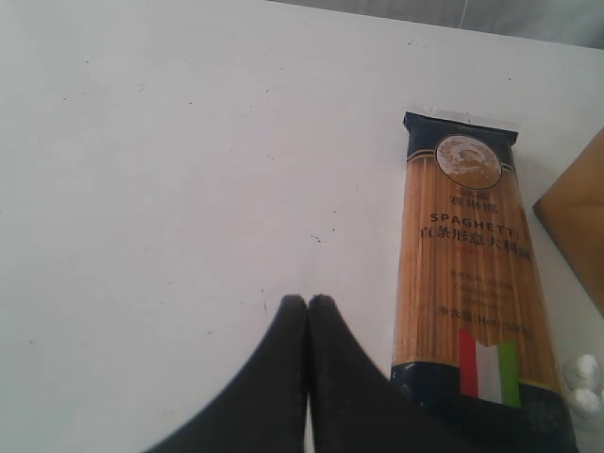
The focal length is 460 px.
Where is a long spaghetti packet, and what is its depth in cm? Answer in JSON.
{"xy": [473, 359], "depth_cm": 24.2}
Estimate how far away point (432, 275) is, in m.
0.283
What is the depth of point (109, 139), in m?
0.404
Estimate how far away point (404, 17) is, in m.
0.778
